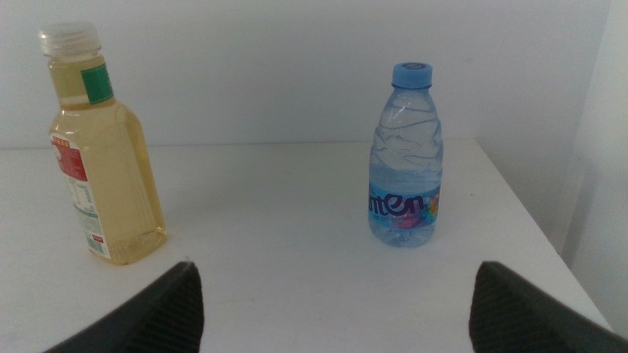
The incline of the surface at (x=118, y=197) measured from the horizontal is 88 degrees.
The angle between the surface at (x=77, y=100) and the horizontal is 89 degrees.
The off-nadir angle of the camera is 63 degrees.
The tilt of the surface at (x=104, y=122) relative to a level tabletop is 73 degrees.
